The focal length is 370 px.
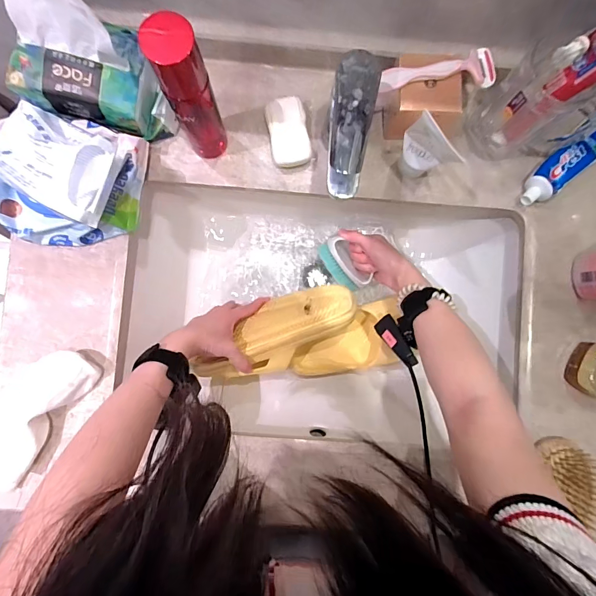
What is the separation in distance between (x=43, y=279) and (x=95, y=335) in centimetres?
9.5

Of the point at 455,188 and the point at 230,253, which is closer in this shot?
the point at 455,188

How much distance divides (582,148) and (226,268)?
0.53 m

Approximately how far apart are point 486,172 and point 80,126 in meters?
0.52

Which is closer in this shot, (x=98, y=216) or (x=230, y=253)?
(x=98, y=216)

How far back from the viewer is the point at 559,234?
47.5 cm

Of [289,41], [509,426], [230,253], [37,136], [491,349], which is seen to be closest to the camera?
[509,426]

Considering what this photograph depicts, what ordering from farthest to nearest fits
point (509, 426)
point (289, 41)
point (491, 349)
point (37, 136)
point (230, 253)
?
1. point (230, 253)
2. point (491, 349)
3. point (289, 41)
4. point (37, 136)
5. point (509, 426)

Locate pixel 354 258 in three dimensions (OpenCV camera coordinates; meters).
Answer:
(0.089, -0.062, 0.577)

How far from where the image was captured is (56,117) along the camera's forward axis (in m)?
0.42

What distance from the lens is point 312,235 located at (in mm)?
625

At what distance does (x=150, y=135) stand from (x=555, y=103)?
1.503 ft

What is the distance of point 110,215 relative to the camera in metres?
0.41

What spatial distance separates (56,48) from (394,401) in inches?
24.05

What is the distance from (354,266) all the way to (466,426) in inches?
12.52

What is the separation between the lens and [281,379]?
1.940ft

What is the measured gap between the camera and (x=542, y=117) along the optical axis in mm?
404

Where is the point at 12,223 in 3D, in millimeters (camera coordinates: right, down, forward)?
(-327, -85, 419)

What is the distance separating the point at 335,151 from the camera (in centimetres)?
33.3

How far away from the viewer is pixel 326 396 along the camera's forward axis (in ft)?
1.85

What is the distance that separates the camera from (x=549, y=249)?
0.48 m

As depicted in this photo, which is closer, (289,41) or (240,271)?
(289,41)

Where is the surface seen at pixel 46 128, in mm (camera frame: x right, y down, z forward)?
(-268, -181, 389)
